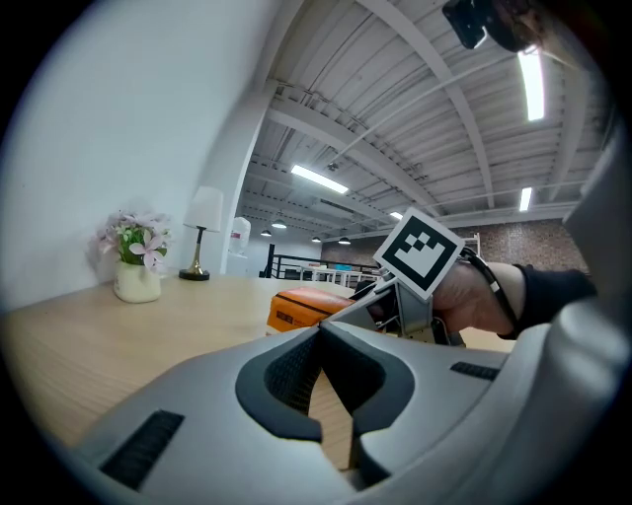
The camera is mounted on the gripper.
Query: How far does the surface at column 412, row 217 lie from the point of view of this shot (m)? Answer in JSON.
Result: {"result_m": 0.121}
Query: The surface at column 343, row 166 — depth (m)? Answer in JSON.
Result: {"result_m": 2.693}
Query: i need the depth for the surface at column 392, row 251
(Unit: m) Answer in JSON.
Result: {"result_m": 0.126}
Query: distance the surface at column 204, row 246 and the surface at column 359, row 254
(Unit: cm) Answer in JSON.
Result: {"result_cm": 450.0}
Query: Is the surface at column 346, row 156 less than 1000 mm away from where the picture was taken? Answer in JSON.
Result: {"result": false}
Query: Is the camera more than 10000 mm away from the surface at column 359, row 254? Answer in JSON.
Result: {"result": false}
